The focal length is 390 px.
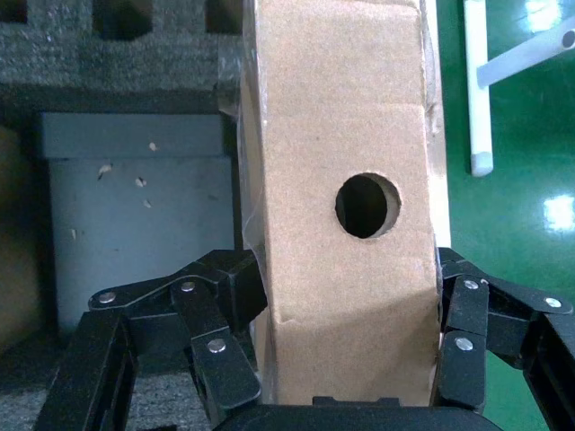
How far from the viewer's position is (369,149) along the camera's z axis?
113 mm

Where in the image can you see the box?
[349,206]

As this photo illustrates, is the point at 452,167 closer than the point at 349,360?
No

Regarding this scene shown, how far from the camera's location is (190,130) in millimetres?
375

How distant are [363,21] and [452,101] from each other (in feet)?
3.660

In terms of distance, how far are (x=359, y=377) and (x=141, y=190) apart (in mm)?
328

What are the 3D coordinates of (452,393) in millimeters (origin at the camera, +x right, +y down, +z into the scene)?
(33, 35, 75)

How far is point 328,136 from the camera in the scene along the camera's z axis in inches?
4.41

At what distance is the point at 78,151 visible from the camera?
362 mm

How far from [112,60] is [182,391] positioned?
253 millimetres

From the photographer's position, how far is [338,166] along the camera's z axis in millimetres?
112

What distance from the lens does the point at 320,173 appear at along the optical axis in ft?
0.367

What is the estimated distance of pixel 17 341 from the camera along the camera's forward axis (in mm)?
375

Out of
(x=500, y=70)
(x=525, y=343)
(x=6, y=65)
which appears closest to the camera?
(x=525, y=343)

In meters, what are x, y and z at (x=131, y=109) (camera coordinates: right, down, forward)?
(-0.135, -0.092, 0.350)

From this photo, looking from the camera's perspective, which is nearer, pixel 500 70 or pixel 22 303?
pixel 22 303

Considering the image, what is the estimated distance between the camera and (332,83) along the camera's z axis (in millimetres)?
112
